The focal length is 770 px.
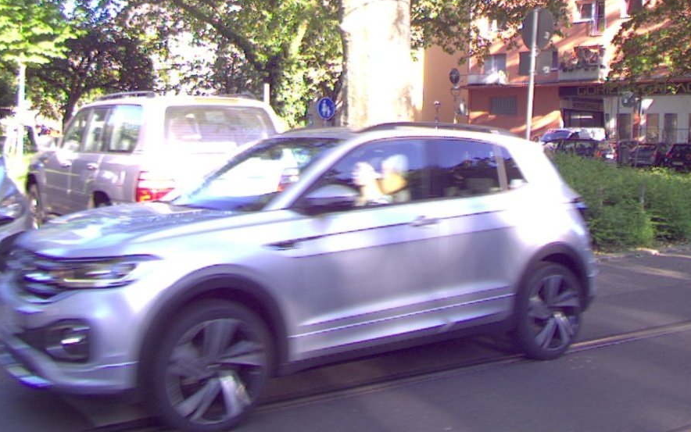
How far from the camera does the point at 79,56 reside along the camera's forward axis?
42.5 m

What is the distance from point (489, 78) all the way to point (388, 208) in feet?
161

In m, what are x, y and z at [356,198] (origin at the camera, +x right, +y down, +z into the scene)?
(0.07, -0.10, 4.52)

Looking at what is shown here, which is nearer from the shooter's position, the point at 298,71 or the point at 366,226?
the point at 366,226

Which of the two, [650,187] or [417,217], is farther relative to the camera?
[650,187]

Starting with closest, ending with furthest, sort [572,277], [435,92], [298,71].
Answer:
[572,277] → [298,71] → [435,92]

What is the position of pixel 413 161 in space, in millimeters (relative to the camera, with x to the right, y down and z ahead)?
(470, -363, 5238)

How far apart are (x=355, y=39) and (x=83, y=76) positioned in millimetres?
33838

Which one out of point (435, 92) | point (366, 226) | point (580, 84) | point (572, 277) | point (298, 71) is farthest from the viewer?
point (435, 92)

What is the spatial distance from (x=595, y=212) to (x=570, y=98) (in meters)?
46.3

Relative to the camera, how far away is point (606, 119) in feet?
152

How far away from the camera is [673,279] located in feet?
27.7

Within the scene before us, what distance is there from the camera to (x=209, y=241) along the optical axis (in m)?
3.98

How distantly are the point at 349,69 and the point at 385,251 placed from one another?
6.65m

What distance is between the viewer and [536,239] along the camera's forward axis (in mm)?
5229

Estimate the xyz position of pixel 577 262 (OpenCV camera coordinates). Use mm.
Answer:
(1662, 316, 5578)

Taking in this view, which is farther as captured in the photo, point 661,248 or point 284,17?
point 284,17

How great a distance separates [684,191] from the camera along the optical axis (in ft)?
44.7

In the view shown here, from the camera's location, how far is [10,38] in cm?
2032

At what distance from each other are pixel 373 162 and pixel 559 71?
4524cm

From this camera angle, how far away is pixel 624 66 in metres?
36.6

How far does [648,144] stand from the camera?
37.8 metres

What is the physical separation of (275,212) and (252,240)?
0.89 ft
